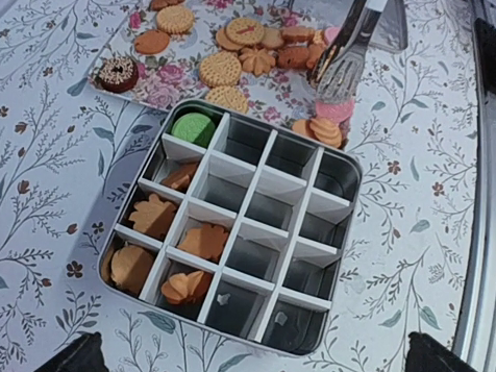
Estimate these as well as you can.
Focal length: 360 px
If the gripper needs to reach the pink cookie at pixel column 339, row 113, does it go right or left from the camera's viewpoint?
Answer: right
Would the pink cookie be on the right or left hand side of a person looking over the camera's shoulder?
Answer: right
